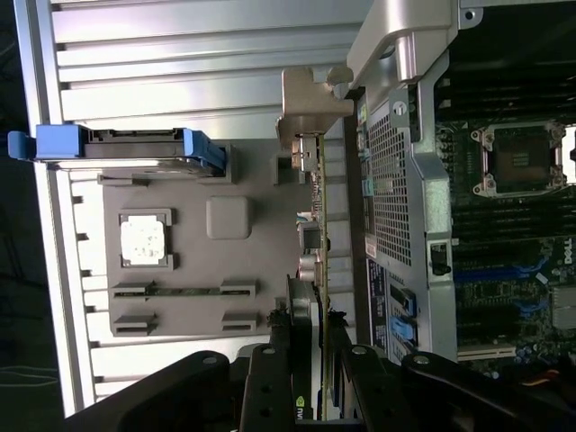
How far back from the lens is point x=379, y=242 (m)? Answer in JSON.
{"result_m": 0.32}

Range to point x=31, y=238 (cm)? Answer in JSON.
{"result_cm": 120}

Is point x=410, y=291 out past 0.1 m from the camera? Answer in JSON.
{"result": true}

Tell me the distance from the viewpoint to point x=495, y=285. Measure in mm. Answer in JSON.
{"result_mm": 369}

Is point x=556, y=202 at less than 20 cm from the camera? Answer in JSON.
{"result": false}

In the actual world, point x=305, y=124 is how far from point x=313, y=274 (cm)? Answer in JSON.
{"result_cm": 6}

